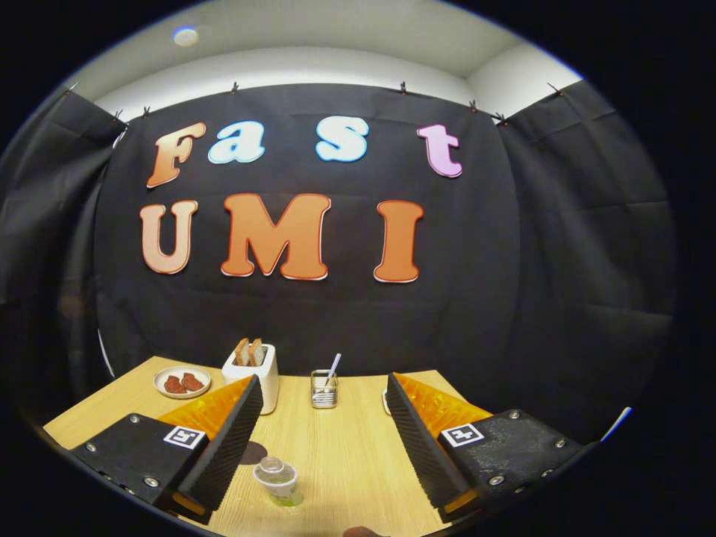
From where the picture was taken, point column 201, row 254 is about 72 cm away.
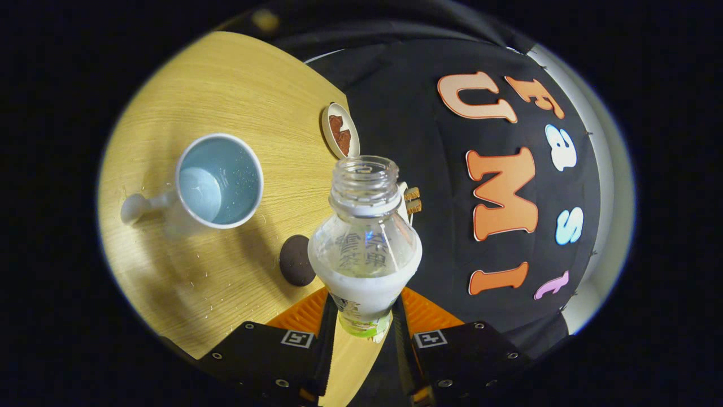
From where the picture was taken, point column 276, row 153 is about 31 cm away.
